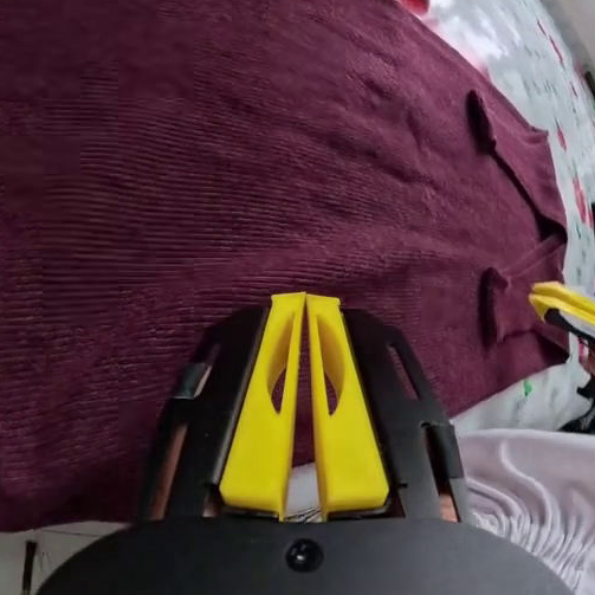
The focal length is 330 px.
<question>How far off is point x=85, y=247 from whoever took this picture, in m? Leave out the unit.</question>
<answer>0.164</answer>
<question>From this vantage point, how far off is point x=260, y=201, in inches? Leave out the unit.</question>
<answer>8.9</answer>
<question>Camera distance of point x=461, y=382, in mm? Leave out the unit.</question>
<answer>332</answer>
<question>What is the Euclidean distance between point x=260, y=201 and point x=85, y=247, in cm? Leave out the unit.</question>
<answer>11.8</answer>
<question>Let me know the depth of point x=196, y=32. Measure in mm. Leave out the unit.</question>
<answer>196</answer>
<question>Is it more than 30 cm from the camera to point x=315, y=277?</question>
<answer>no</answer>
